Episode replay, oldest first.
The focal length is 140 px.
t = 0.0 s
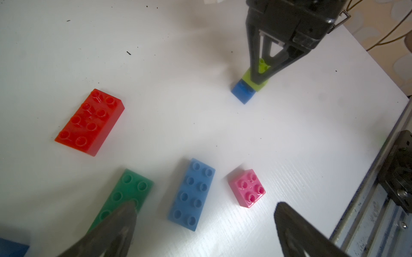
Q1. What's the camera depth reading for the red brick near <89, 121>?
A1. about 152 millimetres

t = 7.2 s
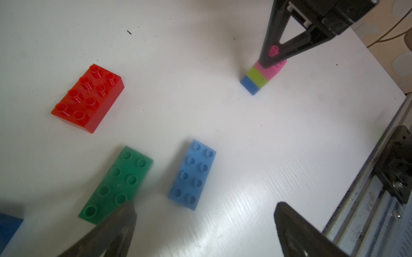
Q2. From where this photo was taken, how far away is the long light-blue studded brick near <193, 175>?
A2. about 153 millimetres

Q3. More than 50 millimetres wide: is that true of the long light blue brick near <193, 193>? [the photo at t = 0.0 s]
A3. nope

